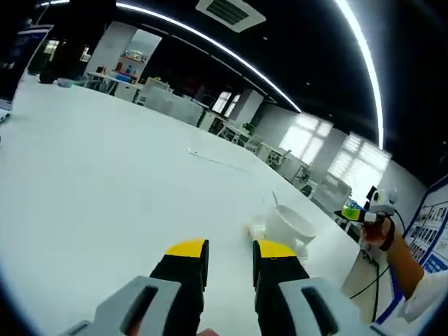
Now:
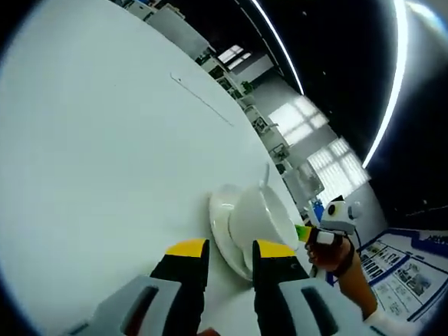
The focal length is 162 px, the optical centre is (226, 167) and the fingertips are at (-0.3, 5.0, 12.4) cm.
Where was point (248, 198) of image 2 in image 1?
[270, 218]
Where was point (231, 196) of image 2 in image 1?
[260, 222]
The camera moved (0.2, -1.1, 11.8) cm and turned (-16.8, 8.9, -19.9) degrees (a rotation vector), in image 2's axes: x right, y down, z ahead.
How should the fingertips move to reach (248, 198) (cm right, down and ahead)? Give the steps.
Same point in image 1: (270, 218)
Lens distortion: too large to triangulate
Depth by eye: about 17.0 cm
Right of the camera = (x - centre x) * depth / focal length = (248 - 226) * 17.0 / 162 = 2.3 cm
Down from the camera = (y - centre y) * depth / focal length = (198 - 167) * 17.0 / 162 = 3.3 cm
Offset = (right, down, depth) - fingertips = (2.3, 3.3, 17.0) - (-0.3, 5.0, 12.4) = (2.6, -1.7, 4.6) cm
Would the fingertips close on that exact spot? no
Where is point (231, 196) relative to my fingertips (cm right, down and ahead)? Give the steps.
Same point in image 1: (260, 222)
Lens distortion: too large to triangulate
Depth by eye: about 24.5 cm
Right of the camera = (x - centre x) * depth / focal length = (231 - 226) * 24.5 / 162 = 0.8 cm
Down from the camera = (y - centre y) * depth / focal length = (196 - 167) * 24.5 / 162 = 4.4 cm
Offset = (right, down, depth) - fingertips = (0.8, 4.4, 24.5) - (-0.3, 5.0, 12.4) = (1.1, -0.6, 12.1) cm
Would the fingertips close on that exact spot? no
